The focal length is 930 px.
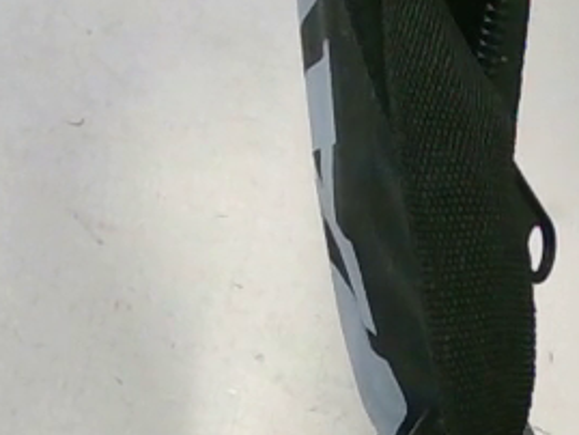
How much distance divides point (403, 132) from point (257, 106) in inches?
16.64

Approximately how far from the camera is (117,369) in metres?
0.461

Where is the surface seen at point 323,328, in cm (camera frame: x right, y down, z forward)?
(1.8, 5.6, 47.6)

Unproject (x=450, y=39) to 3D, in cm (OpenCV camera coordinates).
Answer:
(1.9, -2.0, 10.9)

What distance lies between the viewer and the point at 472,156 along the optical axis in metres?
0.107

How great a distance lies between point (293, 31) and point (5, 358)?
230mm

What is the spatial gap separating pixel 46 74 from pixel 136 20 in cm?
5.6

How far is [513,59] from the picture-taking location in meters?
0.116

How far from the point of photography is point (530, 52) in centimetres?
55.7

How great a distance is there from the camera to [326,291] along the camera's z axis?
0.484m

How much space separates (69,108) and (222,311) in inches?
5.12

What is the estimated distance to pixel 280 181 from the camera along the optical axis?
0.508 m

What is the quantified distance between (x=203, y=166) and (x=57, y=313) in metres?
0.103

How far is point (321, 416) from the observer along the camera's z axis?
0.457 metres

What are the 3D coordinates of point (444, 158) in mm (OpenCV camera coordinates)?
(18, -7, 107)

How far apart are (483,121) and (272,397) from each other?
36.6 centimetres

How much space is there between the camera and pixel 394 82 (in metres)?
0.107

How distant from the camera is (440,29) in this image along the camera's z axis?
0.109 meters
